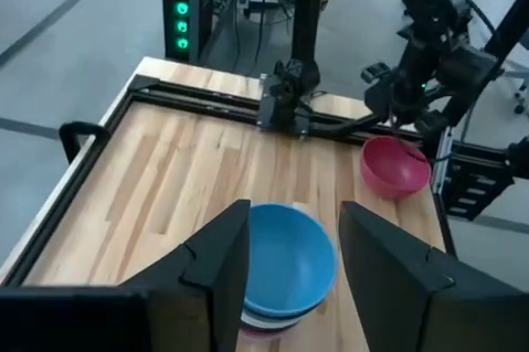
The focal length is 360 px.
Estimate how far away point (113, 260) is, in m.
0.598
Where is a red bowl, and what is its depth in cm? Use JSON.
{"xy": [394, 173], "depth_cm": 80.7}
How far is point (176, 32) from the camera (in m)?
2.451
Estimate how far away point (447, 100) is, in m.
0.647
